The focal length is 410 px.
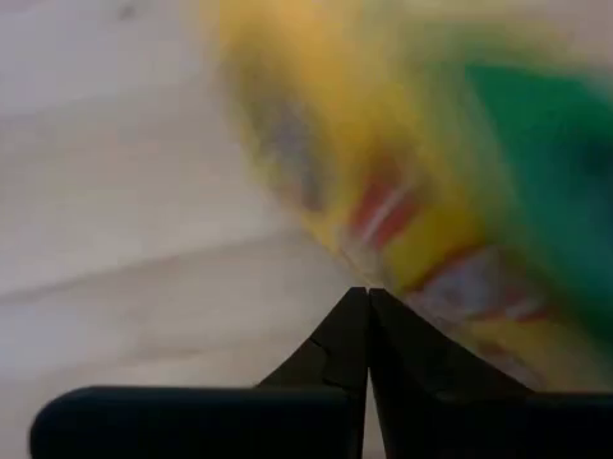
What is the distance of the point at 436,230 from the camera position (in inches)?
5.11

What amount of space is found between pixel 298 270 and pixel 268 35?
0.089 meters

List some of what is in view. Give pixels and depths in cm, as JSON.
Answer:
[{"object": "yellow-and-green crayon box", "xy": [488, 205], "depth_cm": 12.8}]

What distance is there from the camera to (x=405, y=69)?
5.57 inches

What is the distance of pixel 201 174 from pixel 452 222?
0.088 m

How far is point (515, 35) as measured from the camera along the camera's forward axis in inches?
5.43

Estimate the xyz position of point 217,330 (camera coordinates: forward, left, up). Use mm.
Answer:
(137, 29, -33)

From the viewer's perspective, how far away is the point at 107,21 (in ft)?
0.556

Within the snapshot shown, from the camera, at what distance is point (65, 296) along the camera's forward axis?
14.8 cm

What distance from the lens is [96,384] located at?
5.66 inches

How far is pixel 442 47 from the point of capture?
14.1cm

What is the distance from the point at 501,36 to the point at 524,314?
94 millimetres

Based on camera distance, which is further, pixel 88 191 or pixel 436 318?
pixel 88 191

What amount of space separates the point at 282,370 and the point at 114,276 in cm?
10.5

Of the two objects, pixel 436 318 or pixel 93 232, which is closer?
pixel 436 318

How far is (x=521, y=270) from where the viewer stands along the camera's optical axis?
0.122 metres

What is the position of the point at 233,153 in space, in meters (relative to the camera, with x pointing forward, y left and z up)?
(0.149, 0.026, 0.027)
